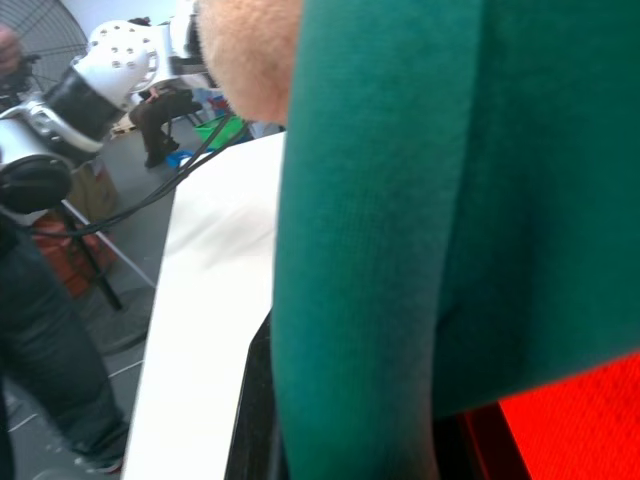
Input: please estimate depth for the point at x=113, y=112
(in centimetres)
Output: ~32.7 cm
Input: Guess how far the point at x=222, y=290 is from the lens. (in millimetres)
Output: ~375 mm
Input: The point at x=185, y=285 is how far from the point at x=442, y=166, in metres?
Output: ~0.370 m
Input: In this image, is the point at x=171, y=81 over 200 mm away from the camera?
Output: Yes
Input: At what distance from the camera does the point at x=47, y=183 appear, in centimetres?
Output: ~31.7 cm
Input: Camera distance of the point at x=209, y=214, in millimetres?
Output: ~511 mm
